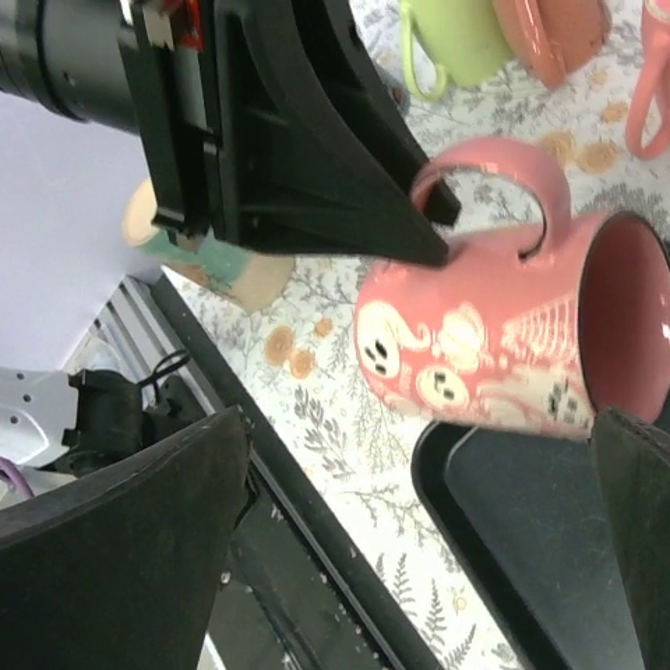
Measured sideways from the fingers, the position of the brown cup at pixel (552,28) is 99 mm right.
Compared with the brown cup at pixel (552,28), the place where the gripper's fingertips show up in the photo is lower.
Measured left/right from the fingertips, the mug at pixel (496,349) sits 27 mm right.
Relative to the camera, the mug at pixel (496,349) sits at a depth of 215 mm.
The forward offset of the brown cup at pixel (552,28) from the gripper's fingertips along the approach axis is 394 mm.
